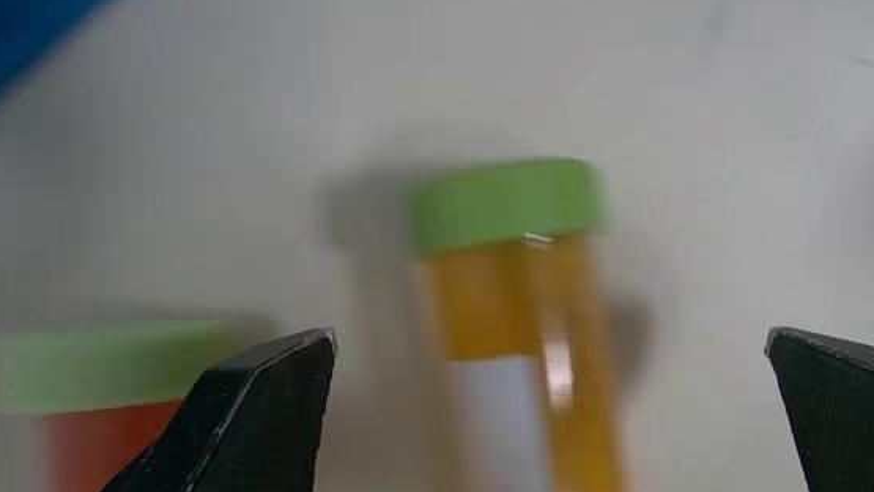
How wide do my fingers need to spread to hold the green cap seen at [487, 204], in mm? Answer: approx. 12 millimeters
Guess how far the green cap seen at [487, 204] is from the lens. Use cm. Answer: approx. 9.8 centimeters
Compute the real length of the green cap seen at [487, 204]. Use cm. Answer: approx. 3.2 centimeters
